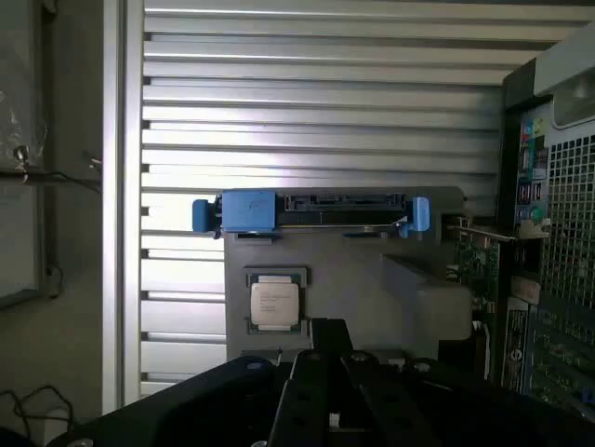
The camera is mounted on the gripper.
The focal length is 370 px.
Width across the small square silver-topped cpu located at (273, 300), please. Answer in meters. Roughly 0.041 m
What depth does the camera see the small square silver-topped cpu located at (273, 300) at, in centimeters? Roughly 32.0 cm
